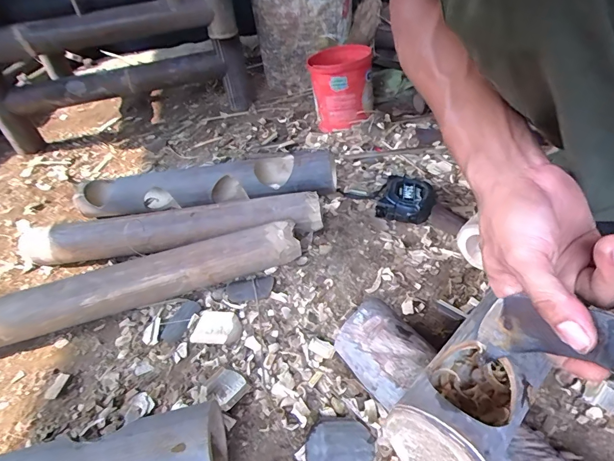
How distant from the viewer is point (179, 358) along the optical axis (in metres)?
0.439

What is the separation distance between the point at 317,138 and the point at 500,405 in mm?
626

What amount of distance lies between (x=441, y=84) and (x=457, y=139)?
5.7 cm

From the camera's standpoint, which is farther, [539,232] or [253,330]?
[253,330]

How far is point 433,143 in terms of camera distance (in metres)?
0.753

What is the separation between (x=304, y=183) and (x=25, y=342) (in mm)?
432

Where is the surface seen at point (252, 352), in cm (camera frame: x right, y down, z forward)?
(-6.2, 13.9, 42.7)

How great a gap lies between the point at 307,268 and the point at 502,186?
1.037ft

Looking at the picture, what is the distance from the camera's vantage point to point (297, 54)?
1.011m

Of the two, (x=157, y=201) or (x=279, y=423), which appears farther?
(x=157, y=201)

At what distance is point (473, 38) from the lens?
7.93 inches

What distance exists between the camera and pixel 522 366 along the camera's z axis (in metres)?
0.281

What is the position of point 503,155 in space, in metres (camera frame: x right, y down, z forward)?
(0.139, -0.053, 0.265)

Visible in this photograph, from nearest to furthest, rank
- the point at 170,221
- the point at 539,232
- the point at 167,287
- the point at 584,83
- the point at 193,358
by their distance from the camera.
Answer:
the point at 584,83
the point at 539,232
the point at 193,358
the point at 167,287
the point at 170,221

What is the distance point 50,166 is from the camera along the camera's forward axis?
2.862ft

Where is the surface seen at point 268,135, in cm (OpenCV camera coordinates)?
(-9.0, -22.7, 89.1)

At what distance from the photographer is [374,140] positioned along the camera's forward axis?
2.587 ft

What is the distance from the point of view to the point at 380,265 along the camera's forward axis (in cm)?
52.3

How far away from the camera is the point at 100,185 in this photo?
2.204 ft

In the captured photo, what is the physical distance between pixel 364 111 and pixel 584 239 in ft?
2.060

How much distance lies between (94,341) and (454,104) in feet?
1.606

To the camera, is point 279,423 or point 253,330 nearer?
point 279,423

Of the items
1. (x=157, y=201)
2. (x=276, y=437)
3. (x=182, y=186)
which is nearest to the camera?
(x=276, y=437)
